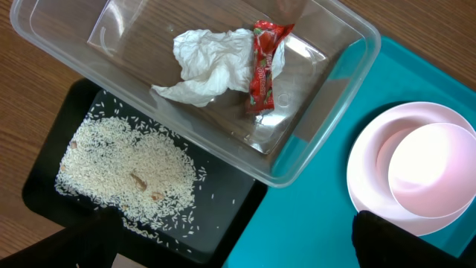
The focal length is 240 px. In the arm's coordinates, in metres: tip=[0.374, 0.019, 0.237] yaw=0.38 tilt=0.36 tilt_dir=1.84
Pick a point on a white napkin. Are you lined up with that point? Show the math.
White napkin: pixel (213, 55)
Going straight down, the gripper lands at: (232, 151)
Offset right in the image ~ -0.021 m
Offset up in the image ~ 0.106 m
Image right, in the arm's axes = (cos(yaw), sin(yaw)) = (cos(0.38), sin(0.38)) = (0.929, 0.371)
Image up, in the arm's axes = (-sin(yaw), cos(yaw)) = (-0.371, 0.929)
Move = offset right * image right + offset up * image up = -0.021 * (0.929, 0.371) + 0.106 * (-0.371, 0.929) = (-0.059, 0.091) m
Goal = tip + move = (0.374, 0.019) + (-0.059, 0.091) = (0.315, 0.110) m
Distance to move = sqrt((-0.059)**2 + 0.091**2) = 0.108 m
Lined up (within 0.02 m)? 0.108 >= 0.02, so no
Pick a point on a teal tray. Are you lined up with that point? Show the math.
Teal tray: pixel (296, 234)
Going straight down, the gripper lands at: (232, 151)
Offset right in the image ~ 0.096 m
Offset up in the image ~ -0.137 m
Image right, in the arm's axes = (cos(yaw), sin(yaw)) = (cos(0.38), sin(0.38)) = (0.929, 0.371)
Image up, in the arm's axes = (-sin(yaw), cos(yaw)) = (-0.371, 0.929)
Move = offset right * image right + offset up * image up = 0.096 * (0.929, 0.371) + (-0.137) * (-0.371, 0.929) = (0.140, -0.092) m
Goal = tip + move = (0.374, 0.019) + (0.140, -0.092) = (0.514, -0.073) m
Distance to move = sqrt(0.140**2 + (-0.092)**2) = 0.168 m
Lined up (within 0.02 m)? 0.168 >= 0.02, so no
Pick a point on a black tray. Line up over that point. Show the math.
Black tray: pixel (228, 183)
Going straight down, the gripper lands at: (232, 151)
Offset right in the image ~ -0.003 m
Offset up in the image ~ -0.060 m
Image right, in the arm's axes = (cos(yaw), sin(yaw)) = (cos(0.38), sin(0.38)) = (0.929, 0.371)
Image up, in the arm's axes = (-sin(yaw), cos(yaw)) = (-0.371, 0.929)
Move = offset right * image right + offset up * image up = -0.003 * (0.929, 0.371) + (-0.060) * (-0.371, 0.929) = (0.019, -0.057) m
Goal = tip + move = (0.374, 0.019) + (0.019, -0.057) = (0.393, -0.038) m
Distance to move = sqrt(0.019**2 + (-0.057)**2) = 0.060 m
Already lined up (within 0.02 m)? 0.060 >= 0.02, so no
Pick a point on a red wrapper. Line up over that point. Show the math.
Red wrapper: pixel (271, 33)
Going straight down, the gripper lands at: (232, 151)
Offset right in the image ~ 0.049 m
Offset up in the image ~ 0.139 m
Image right, in the arm's axes = (cos(yaw), sin(yaw)) = (cos(0.38), sin(0.38)) = (0.929, 0.371)
Image up, in the arm's axes = (-sin(yaw), cos(yaw)) = (-0.371, 0.929)
Move = offset right * image right + offset up * image up = 0.049 * (0.929, 0.371) + 0.139 * (-0.371, 0.929) = (-0.006, 0.147) m
Goal = tip + move = (0.374, 0.019) + (-0.006, 0.147) = (0.368, 0.166) m
Distance to move = sqrt((-0.006)**2 + 0.147**2) = 0.147 m
Already lined up (within 0.02 m)? 0.147 >= 0.02, so no
